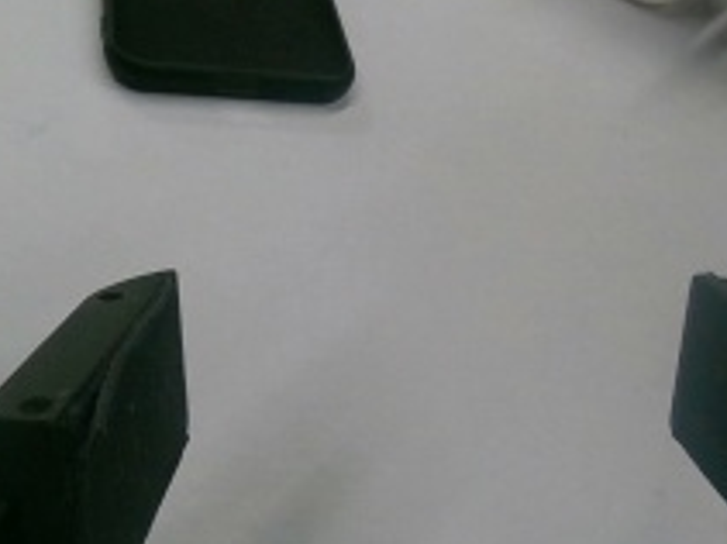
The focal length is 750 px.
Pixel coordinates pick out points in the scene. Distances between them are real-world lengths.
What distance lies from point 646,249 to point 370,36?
0.411 ft

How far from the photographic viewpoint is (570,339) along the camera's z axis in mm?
211

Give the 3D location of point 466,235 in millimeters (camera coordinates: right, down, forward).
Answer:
(31, -11, 227)

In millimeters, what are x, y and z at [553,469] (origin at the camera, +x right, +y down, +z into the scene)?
(47, 49, 182)

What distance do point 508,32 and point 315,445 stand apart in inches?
8.20

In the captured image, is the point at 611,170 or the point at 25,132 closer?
the point at 25,132

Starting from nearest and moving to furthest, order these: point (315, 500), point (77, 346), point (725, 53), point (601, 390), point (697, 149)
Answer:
1. point (77, 346)
2. point (315, 500)
3. point (601, 390)
4. point (697, 149)
5. point (725, 53)

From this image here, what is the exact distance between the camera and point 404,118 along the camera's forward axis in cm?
25.5

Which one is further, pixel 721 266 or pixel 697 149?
pixel 697 149

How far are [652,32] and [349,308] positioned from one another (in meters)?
0.230

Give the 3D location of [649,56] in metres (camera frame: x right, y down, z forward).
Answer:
(0.123, -0.093, 0.329)

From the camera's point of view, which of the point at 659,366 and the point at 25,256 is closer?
the point at 25,256

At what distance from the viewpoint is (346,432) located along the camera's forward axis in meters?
0.174

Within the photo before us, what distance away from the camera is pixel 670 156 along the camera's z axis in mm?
285

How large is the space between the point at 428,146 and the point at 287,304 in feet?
0.281

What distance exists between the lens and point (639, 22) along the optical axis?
346mm

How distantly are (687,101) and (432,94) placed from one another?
119mm

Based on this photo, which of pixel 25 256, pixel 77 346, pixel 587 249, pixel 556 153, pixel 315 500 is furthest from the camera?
pixel 556 153

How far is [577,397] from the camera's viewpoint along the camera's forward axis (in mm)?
199

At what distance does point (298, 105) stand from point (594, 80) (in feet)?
0.427

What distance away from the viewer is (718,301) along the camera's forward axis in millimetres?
96

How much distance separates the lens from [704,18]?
36.8 cm

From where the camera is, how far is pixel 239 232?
0.204m
